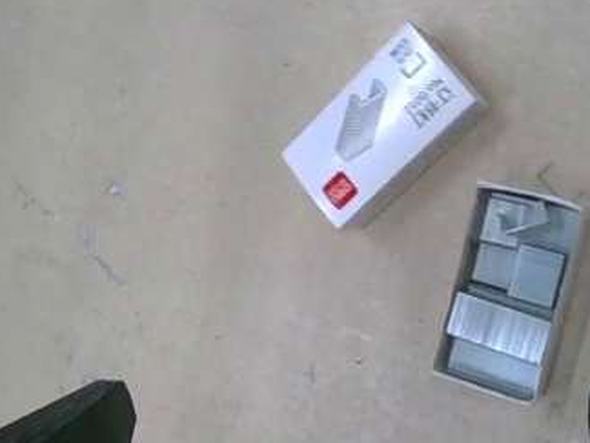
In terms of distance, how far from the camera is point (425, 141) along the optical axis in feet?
0.697

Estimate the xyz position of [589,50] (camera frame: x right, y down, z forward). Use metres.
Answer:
(0.080, -0.047, 0.206)

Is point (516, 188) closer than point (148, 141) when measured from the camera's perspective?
Yes

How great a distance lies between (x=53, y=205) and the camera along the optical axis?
0.305m

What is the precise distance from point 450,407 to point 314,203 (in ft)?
0.248

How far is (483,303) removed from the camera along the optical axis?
0.206m

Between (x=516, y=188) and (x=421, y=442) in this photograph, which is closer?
(x=516, y=188)

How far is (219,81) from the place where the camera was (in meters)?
0.267

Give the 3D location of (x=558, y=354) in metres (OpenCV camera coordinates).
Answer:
(0.073, 0.037, 0.208)

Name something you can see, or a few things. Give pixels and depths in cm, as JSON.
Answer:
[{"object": "staples", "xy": [505, 332], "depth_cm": 20.2}, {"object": "white box", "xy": [381, 124], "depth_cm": 21.9}, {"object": "small open tray", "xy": [561, 301], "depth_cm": 19.7}]

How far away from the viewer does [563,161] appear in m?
0.208

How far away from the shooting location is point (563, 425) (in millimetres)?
207

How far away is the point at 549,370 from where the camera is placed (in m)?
0.206

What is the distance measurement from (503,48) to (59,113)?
168 mm

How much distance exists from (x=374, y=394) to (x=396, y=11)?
11.5 cm

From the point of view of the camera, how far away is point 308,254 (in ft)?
0.816

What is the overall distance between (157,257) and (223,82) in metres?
0.064

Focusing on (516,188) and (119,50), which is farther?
(119,50)
